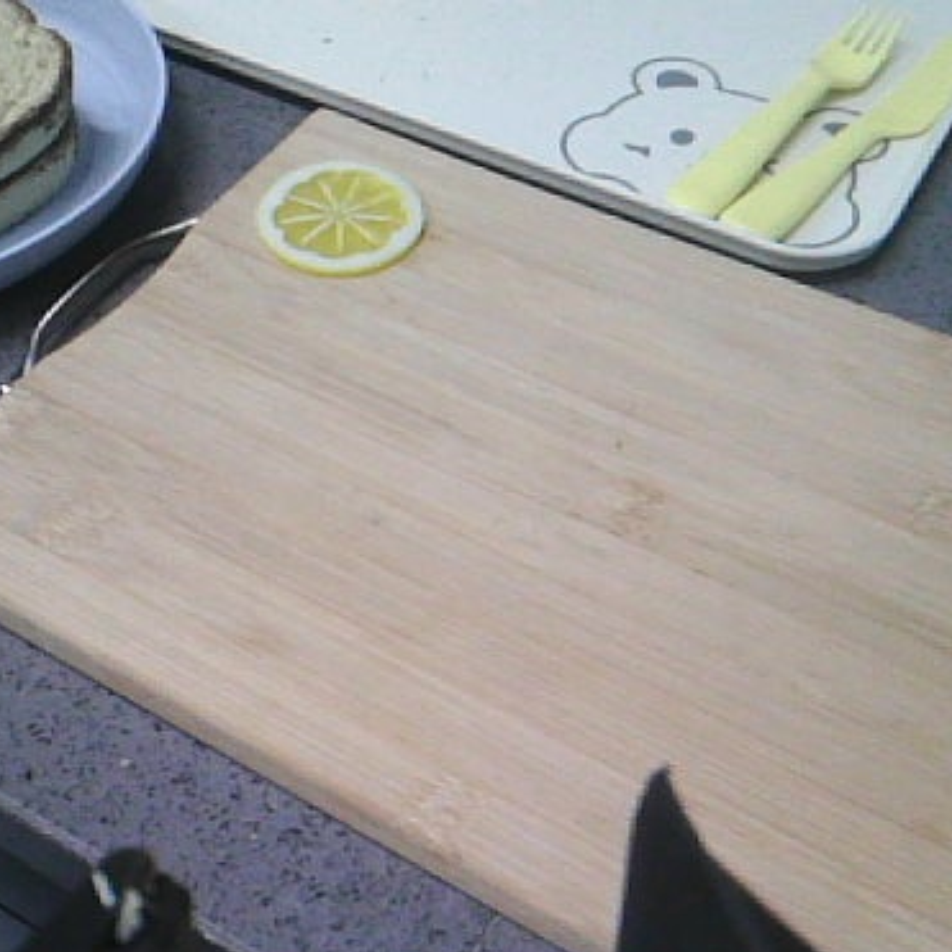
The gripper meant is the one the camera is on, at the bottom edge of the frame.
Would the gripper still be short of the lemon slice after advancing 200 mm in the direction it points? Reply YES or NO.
YES.
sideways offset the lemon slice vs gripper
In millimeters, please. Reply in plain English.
The arm's lateral step to align the jaws with the lemon slice is 18 mm left.
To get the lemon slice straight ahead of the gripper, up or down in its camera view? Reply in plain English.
As shown by the wrist cam, the gripper reaches the lemon slice in aim by moving up.
